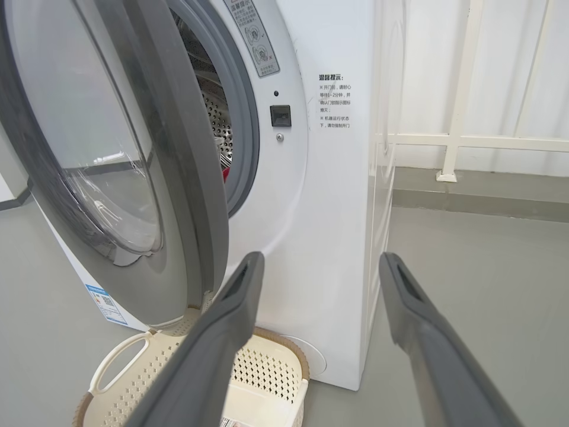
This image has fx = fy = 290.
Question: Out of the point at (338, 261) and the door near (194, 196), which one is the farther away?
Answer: the point at (338, 261)

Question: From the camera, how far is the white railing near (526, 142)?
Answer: 1.019 m

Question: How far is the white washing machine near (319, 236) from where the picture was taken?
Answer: 0.356 m

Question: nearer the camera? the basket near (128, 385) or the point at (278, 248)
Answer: the point at (278, 248)

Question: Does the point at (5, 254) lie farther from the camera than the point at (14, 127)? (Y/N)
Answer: Y

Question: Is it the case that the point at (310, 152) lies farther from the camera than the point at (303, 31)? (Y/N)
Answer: Y

